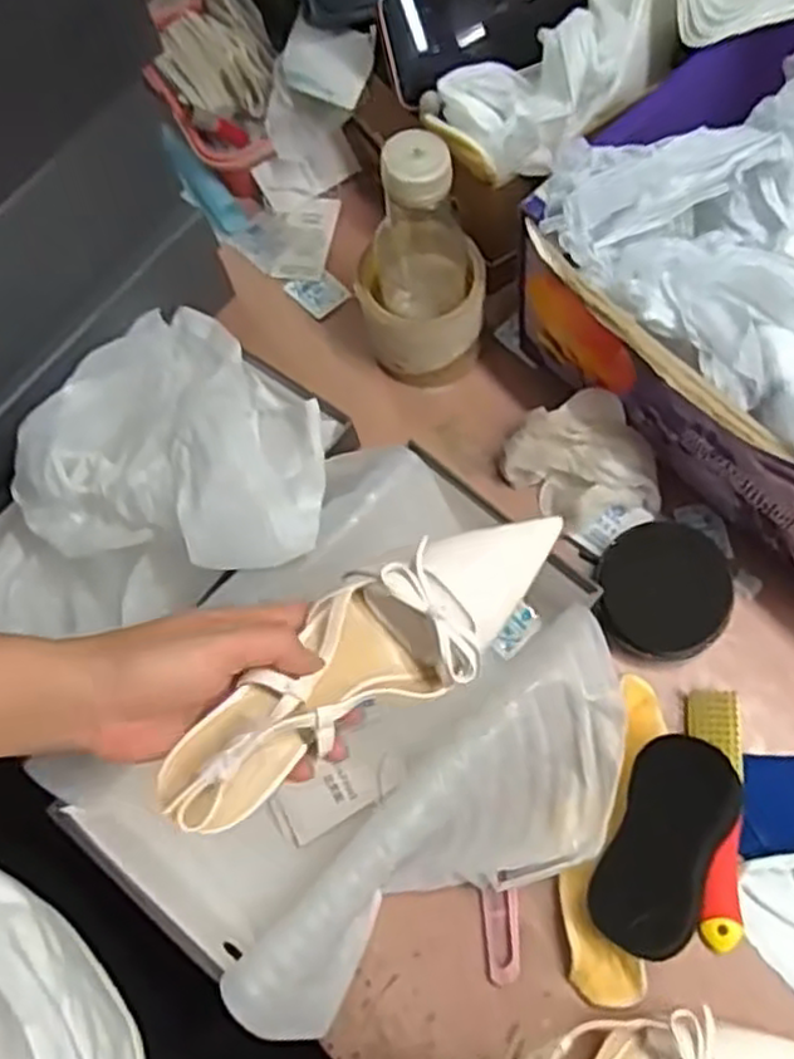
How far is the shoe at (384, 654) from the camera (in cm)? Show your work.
Edge pixels: (156, 784), (562, 533)
Physical size across the view ≈ 24.8 cm
Size in the image = √((562 − 156)² + (784 − 533)²) = 477 px
Focal length ≈ 860 px
Depth = focal length × physical size ÷ size in the image = 860 × 24.8 ÷ 477 = 44.7 cm
